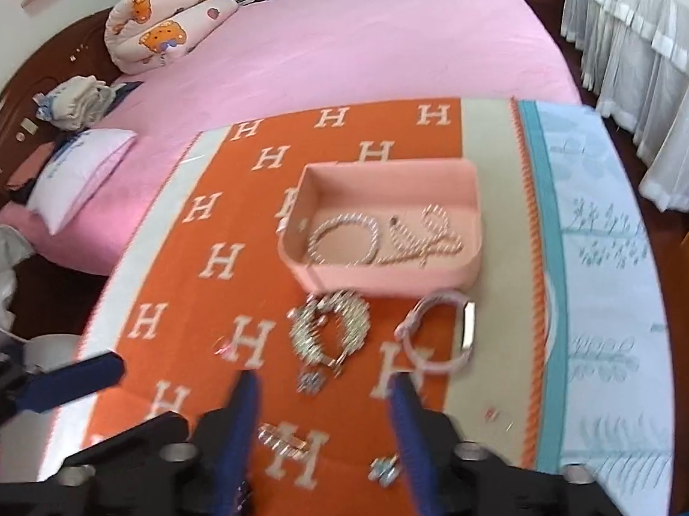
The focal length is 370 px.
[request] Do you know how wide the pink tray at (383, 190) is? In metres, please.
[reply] It's about 0.194 metres across.
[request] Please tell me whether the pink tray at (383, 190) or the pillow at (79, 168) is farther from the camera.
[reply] That would be the pillow.
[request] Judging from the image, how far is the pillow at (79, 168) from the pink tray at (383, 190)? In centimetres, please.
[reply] Roughly 97.0 centimetres.
